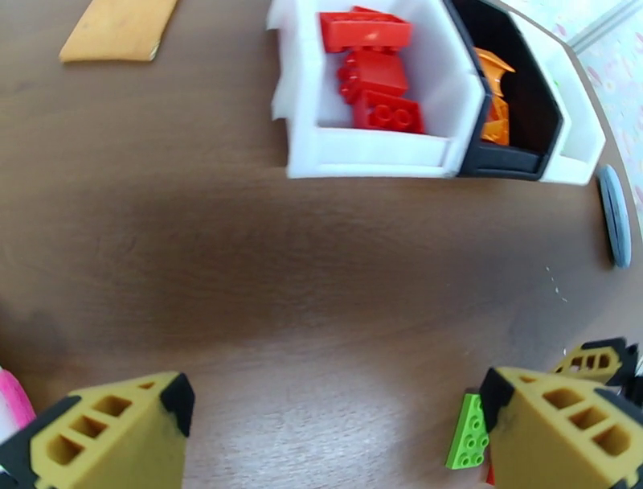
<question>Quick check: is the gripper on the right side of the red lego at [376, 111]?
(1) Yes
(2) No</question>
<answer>(2)</answer>
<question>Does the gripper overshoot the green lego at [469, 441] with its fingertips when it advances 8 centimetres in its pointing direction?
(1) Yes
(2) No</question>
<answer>(1)</answer>
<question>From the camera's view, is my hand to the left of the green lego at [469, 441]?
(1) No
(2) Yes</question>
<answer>(2)</answer>
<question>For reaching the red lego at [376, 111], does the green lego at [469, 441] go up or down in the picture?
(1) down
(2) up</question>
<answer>(2)</answer>
